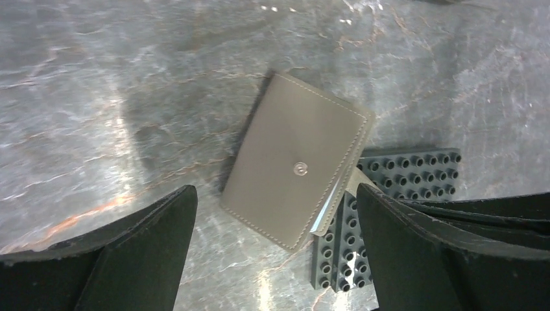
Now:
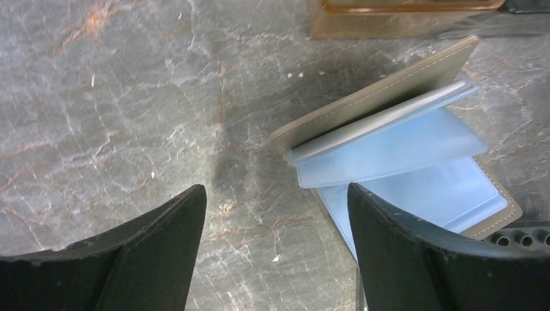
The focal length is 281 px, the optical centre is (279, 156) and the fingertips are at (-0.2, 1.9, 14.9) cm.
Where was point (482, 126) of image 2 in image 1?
[408, 73]
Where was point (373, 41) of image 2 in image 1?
out of view
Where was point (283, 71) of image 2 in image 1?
[258, 2]
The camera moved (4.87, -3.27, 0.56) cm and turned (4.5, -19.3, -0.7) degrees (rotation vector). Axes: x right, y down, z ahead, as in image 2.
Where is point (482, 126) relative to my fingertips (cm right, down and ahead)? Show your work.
Match in image 1: (408, 73)
Lens distortion: small
With the camera's turn undone = (408, 73) rotated by (-4.5, 19.3, 0.7) degrees = (546, 81)
Disparity in x = 546 - 482 = 64 px
Pixels from centre = 546 - 279 = 267 px
Depth = (focal length * move right - pixels from centre * move ahead) / disparity = (281 * 4.87 - 267 * 0.56) / 64 = (1368.47 - 149.52) / 64 = 1218.95 / 64 = 19.0 cm
Right of the camera: about 13.9 cm
Down from the camera: about -2.0 cm
From the fingertips = (right, down, depth) - fingertips = (13.9, -2.0, 19.0) - (-0.2, 1.9, 14.9) = (14.1, -3.9, 4.1) cm
Between the fingers? no
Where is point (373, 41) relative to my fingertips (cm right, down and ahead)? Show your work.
Match in image 1: out of view, so can't triangulate
Depth by eye: about 18.3 cm
Right of the camera = (x - centre x) * depth / focal length = (373 - 279) * 18.3 / 281 = 6.1 cm
Down from the camera = (y - centre y) * depth / focal length = (41 - 156) * 18.3 / 281 = -7.5 cm
From the fingertips = (right, down, depth) - fingertips = (6.1, -7.5, 18.3) - (-0.2, 1.9, 14.9) = (6.3, -9.4, 3.4) cm
Between the fingers? no
